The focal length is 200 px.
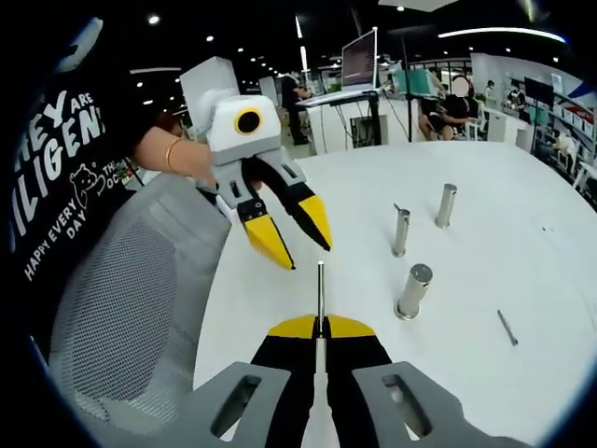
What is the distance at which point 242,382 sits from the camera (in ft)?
0.154

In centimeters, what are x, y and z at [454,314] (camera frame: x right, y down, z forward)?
(15.0, 8.9, 15.3)

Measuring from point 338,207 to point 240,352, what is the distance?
0.265m

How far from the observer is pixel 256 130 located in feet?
0.562

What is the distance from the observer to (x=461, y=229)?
238 mm

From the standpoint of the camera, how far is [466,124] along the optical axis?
144.5 centimetres

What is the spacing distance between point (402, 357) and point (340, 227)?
201 mm

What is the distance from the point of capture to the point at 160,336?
19.2 cm

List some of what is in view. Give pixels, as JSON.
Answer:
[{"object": "held pin", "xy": [320, 290]}]

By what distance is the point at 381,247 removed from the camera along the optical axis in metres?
0.249

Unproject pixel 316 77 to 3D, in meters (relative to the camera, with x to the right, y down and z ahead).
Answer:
(0.143, -3.642, 3.749)

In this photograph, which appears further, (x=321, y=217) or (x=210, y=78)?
(x=210, y=78)

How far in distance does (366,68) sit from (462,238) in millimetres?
658

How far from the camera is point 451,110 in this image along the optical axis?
1.561 metres

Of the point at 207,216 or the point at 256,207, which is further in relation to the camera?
the point at 207,216

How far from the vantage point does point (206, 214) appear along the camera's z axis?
0.346m

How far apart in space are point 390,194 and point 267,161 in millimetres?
240

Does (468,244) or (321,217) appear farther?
(468,244)
